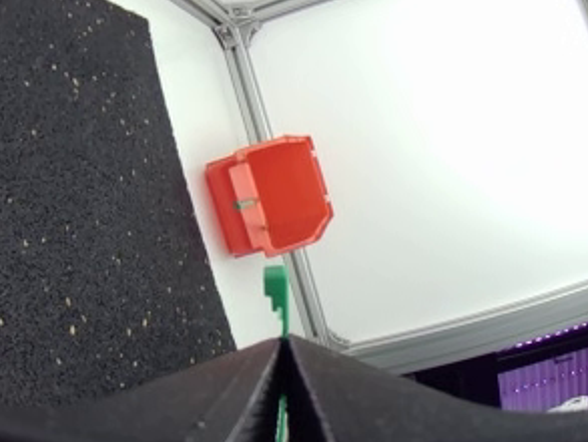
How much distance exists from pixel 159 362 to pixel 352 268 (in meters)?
0.58

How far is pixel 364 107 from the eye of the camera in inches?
33.58

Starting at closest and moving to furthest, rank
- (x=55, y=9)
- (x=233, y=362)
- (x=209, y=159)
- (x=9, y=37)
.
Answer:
1. (x=233, y=362)
2. (x=9, y=37)
3. (x=55, y=9)
4. (x=209, y=159)

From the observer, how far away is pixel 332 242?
2.956 ft

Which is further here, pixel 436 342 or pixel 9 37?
pixel 436 342

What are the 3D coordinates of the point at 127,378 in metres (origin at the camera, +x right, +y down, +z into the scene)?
(-0.129, 0.122, 0.322)

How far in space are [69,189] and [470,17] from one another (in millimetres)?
793

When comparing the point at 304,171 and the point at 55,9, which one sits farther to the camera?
the point at 304,171

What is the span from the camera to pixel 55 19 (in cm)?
32.9

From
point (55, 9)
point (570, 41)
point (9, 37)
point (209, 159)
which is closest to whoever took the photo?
point (9, 37)

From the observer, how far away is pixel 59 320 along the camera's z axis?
27.0cm

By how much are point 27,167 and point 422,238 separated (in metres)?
0.73

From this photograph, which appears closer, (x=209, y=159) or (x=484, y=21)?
(x=209, y=159)

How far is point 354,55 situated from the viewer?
0.84 metres

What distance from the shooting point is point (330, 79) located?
858 millimetres

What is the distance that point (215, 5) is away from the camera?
29.57 inches

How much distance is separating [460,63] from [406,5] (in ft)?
0.51

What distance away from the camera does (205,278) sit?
1.653 feet

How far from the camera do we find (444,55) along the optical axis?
80.6 cm

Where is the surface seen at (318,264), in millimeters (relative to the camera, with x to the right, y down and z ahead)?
(49, 87, 913)

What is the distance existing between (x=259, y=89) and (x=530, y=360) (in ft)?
7.83

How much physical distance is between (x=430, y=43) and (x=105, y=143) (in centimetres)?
67.1

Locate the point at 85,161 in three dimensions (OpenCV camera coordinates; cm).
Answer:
(-16.9, -4.8, 34.1)
